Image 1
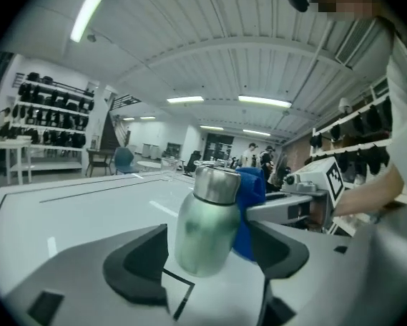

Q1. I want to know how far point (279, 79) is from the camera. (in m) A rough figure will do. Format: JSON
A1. {"answer_m": 1.6}

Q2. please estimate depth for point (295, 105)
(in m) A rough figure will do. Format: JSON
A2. {"answer_m": 2.2}

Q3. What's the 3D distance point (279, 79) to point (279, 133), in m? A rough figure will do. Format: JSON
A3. {"answer_m": 3.1}

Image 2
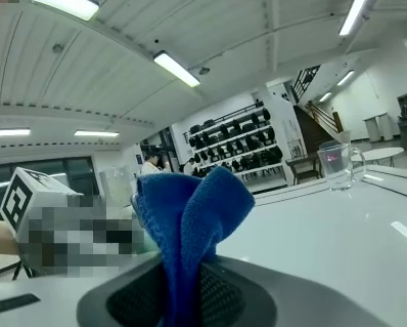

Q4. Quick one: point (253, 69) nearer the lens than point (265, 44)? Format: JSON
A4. {"answer": false}

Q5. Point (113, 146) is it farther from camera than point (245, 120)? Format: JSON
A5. {"answer": true}

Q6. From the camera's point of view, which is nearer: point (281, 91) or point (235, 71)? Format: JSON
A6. {"answer": "point (235, 71)"}

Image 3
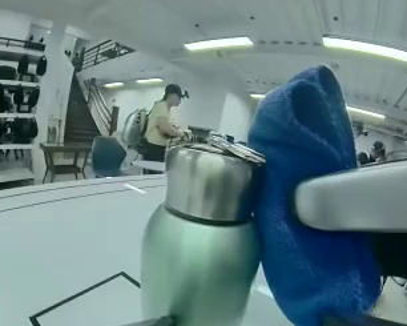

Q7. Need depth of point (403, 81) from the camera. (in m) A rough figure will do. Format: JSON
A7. {"answer_m": 2.4}

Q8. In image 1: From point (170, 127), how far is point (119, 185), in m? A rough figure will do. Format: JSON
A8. {"answer_m": 5.2}

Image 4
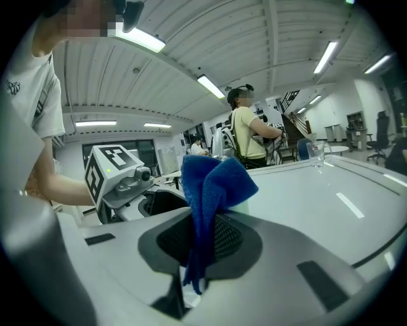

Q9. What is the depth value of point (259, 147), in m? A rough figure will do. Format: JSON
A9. {"answer_m": 0.7}

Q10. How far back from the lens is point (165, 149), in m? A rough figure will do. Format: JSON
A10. {"answer_m": 5.1}

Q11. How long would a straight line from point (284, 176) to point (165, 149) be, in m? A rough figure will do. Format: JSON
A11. {"answer_m": 5.4}

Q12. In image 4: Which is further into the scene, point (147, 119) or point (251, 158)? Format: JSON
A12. {"answer": "point (147, 119)"}

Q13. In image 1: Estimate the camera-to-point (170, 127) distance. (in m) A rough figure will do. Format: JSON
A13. {"answer_m": 5.0}

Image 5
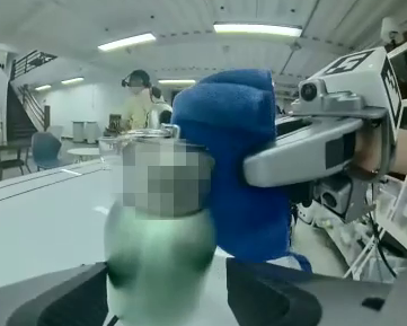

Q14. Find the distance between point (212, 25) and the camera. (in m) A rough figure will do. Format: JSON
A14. {"answer_m": 2.6}

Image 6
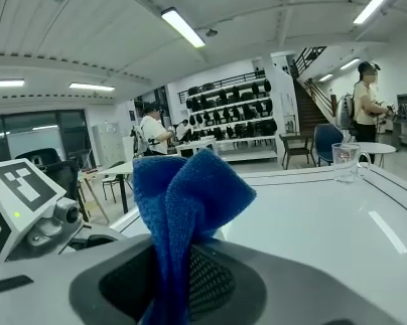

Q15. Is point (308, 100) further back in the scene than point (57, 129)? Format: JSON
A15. {"answer": true}

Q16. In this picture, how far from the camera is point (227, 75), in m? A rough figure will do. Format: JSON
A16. {"answer_m": 7.2}

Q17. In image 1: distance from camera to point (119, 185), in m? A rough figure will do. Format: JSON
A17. {"answer_m": 0.3}

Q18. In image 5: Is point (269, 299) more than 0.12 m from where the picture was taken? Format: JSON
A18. {"answer": false}

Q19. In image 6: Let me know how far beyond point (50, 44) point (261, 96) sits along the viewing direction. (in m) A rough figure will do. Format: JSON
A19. {"answer_m": 2.0}

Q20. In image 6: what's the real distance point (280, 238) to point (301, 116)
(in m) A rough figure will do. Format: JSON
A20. {"answer_m": 7.8}

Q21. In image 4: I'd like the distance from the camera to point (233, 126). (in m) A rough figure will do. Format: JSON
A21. {"answer_m": 0.8}

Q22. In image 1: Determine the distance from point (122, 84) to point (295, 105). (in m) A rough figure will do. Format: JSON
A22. {"answer_m": 5.2}

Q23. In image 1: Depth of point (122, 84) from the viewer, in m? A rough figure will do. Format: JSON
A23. {"answer_m": 2.6}

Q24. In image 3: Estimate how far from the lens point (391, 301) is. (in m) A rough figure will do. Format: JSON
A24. {"answer_m": 1.0}

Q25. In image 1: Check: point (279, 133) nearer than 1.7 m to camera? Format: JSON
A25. {"answer": false}

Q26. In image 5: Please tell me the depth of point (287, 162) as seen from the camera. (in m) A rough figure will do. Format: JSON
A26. {"answer_m": 0.1}

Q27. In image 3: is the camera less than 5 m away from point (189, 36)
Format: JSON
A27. {"answer": true}

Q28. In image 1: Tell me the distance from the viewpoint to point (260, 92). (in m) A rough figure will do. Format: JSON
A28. {"answer_m": 2.3}

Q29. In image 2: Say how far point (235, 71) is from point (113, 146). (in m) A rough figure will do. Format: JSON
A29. {"answer_m": 4.6}

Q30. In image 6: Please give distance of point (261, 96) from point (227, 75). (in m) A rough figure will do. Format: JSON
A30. {"answer_m": 4.9}

